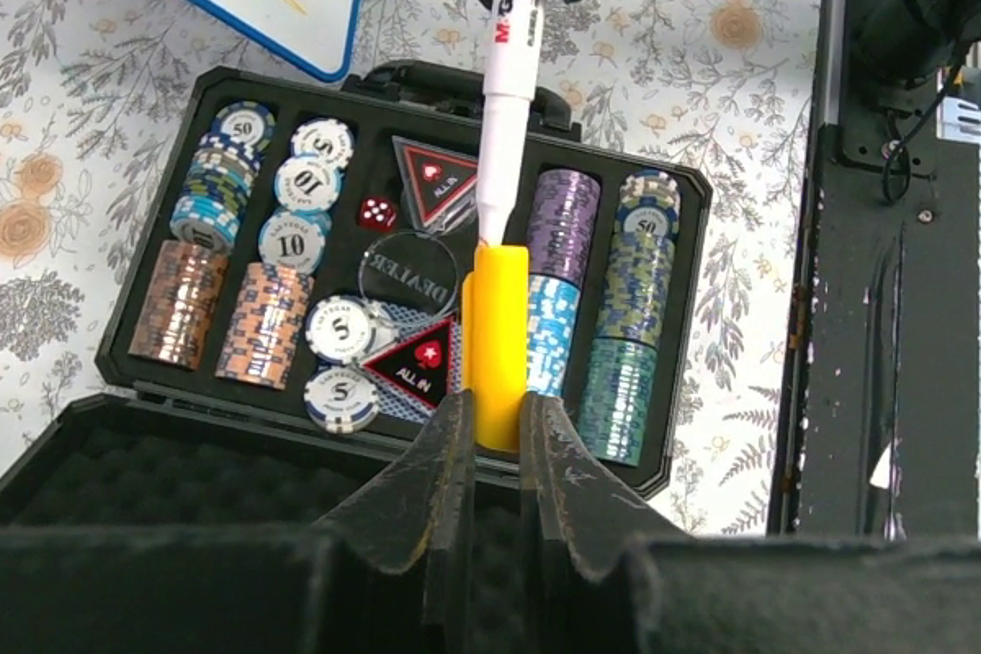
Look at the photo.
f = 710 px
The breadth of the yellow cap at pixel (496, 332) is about 1.2 centimeters.
